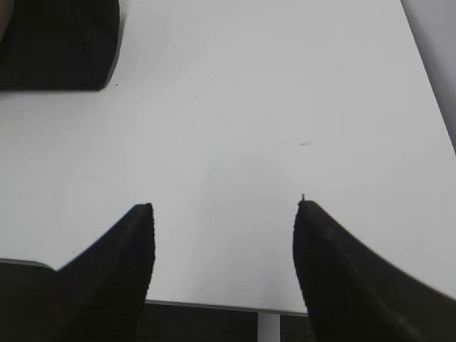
Along the camera's viewing axis, the bag seen at (61, 42) is 365 millimetres out.
In the gripper's own frame, the bag seen at (61, 42)'s up/down displacement from the approach line is 31 millimetres up.
The side of the gripper that the bag seen at (61, 42) is on is the left.
